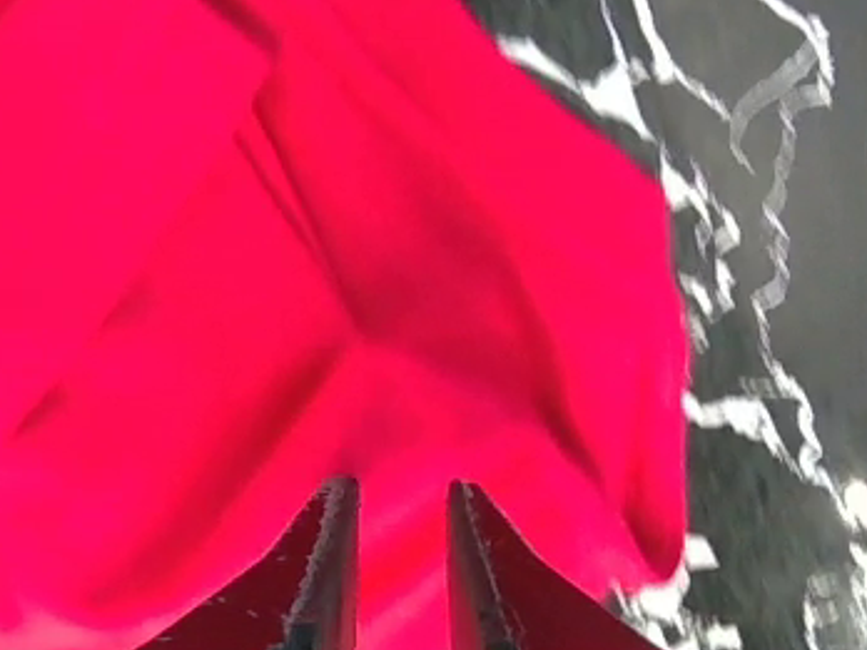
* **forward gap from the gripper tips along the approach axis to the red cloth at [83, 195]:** 0.038 metres
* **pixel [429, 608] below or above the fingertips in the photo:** Below
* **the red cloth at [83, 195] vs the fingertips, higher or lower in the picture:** Higher
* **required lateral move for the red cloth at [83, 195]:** Left
